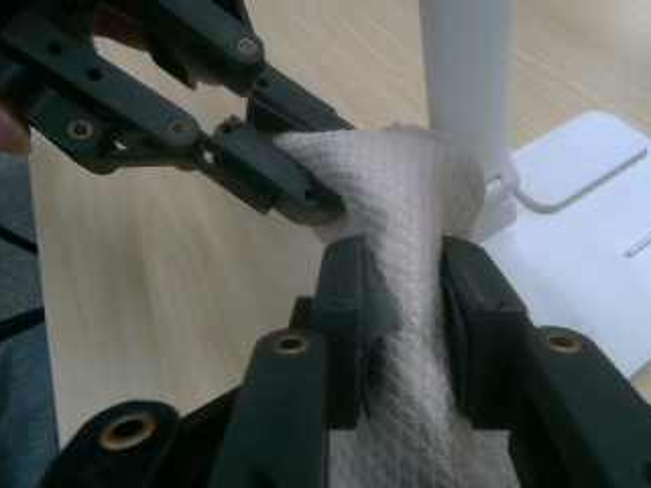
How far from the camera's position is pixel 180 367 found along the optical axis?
21.3cm

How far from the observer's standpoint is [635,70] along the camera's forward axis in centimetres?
31.0

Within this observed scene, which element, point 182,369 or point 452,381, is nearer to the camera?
point 452,381

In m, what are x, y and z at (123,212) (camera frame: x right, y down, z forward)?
(-0.122, -0.019, 0.278)

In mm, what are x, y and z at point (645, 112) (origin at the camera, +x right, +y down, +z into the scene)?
(217, -89, 281)

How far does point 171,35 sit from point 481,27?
0.106 metres

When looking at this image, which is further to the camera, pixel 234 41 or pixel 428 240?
pixel 234 41

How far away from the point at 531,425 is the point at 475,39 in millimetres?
137

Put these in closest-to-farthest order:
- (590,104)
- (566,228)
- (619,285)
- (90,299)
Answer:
(619,285), (566,228), (90,299), (590,104)

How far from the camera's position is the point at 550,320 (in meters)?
0.187

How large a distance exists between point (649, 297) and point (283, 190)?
0.575ft

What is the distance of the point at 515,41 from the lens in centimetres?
34.6

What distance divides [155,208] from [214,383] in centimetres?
12.3

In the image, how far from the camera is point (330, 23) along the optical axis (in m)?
0.391

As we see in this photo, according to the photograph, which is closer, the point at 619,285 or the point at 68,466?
the point at 68,466

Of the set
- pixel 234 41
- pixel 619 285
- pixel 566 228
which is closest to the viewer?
pixel 234 41

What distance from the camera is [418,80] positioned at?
327 mm

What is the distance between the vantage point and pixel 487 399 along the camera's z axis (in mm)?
74

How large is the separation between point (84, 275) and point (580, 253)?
260 millimetres

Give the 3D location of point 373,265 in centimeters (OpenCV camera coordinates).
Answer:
(1.0, 0.4, 9.1)

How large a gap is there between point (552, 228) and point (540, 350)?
17.3cm

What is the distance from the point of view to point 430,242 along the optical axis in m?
0.090

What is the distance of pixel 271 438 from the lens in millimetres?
50
